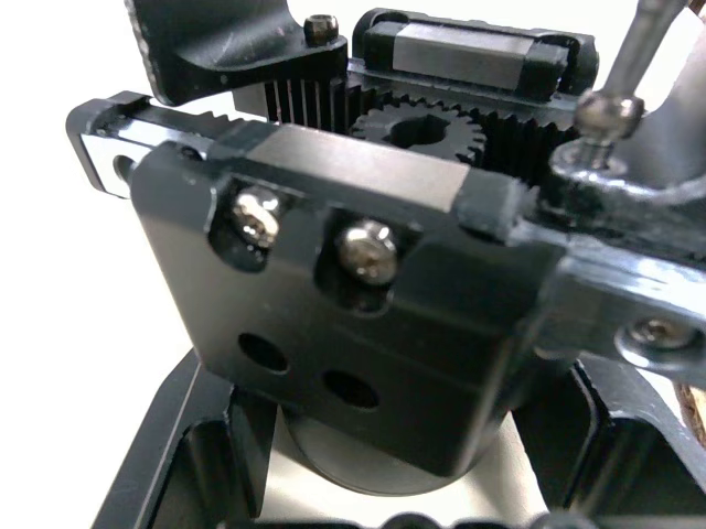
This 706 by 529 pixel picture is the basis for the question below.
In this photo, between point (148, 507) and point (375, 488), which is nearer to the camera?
point (148, 507)

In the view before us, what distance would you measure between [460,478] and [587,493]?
26mm

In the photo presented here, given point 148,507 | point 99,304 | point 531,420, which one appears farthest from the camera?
point 99,304

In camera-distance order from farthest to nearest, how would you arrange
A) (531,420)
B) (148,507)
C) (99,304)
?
(99,304)
(531,420)
(148,507)

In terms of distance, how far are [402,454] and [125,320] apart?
0.081 metres

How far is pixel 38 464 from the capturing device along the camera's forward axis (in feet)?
0.267

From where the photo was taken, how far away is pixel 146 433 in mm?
57

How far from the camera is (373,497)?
77mm

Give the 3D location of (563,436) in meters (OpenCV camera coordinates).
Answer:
(0.033, 0.027, 0.065)

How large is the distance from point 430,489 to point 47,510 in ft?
0.229

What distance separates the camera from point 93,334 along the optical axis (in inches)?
3.98

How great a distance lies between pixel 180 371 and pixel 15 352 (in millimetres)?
62

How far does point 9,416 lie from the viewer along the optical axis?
0.088m

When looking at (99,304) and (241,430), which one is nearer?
(241,430)

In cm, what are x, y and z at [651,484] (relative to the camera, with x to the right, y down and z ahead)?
(4.1, 3.0, 5.6)

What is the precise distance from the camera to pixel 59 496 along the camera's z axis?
0.078 metres

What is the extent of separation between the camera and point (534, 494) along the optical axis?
8.2cm

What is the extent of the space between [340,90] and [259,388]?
4.4 cm

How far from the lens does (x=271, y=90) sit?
67mm

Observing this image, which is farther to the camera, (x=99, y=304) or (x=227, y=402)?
(x=99, y=304)

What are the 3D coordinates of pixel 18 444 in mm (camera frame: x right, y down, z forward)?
(-66, 37, 84)

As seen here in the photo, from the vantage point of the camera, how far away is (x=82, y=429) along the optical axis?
0.086m
